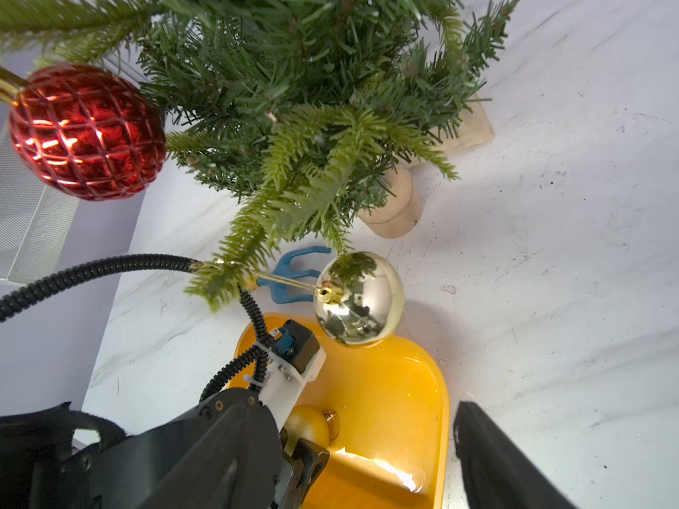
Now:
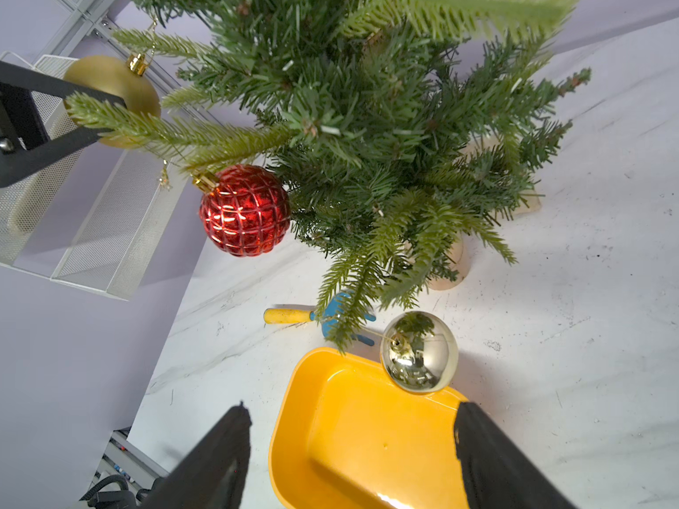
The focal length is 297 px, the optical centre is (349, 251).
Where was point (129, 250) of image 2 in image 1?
[33, 227]
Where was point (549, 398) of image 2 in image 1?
[505, 336]
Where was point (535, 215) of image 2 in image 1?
[488, 146]
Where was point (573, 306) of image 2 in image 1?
[527, 239]
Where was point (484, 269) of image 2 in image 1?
[436, 210]
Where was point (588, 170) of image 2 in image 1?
[541, 91]
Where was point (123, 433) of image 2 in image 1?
hidden
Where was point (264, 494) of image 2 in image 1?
hidden
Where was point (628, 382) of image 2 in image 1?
[582, 310]
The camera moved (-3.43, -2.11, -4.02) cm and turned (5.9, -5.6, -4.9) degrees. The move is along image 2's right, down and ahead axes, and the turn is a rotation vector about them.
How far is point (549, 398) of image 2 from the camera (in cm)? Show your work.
Same point in image 1: (505, 336)
Lens distortion: small, but non-square pixels can throw off triangulation
Estimated depth ≈ 30.8 cm
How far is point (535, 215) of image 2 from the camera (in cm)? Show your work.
Same point in image 1: (488, 146)
Lens distortion: small, but non-square pixels can throw off triangulation
Estimated depth ≈ 38.7 cm
